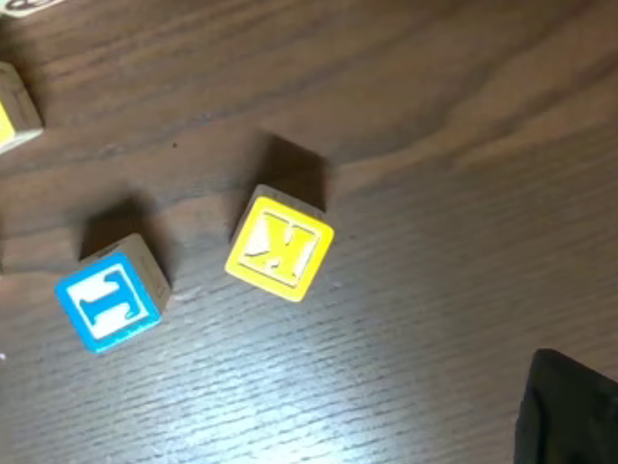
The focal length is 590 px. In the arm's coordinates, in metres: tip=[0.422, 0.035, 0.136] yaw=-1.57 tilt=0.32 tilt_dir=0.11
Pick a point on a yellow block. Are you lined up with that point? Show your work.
Yellow block: pixel (280, 250)
Spot straight below the gripper: (250, 266)
Gap right in the image ≈ 0.010 m
Gap up in the image ≈ 0.006 m
Image right, in the arm's axes = (cos(yaw), sin(yaw)) = (cos(-1.57), sin(-1.57)) = (0.001, -1.000)
Image up, in the arm's axes = (-sin(yaw), cos(yaw)) = (1.000, 0.001)
Move = gap right · image right + gap up · image up = 0.010 · (0.001, -1.000) + 0.006 · (1.000, 0.001) = (0.006, -0.010) m
Goal = tip + move = (0.422, 0.035) + (0.006, -0.010) = (0.428, 0.025) m
Length of the move = √(0.006² + (-0.010)²) = 0.012 m
Lined up (within 0.02 m)? 0.012 < 0.02, so yes
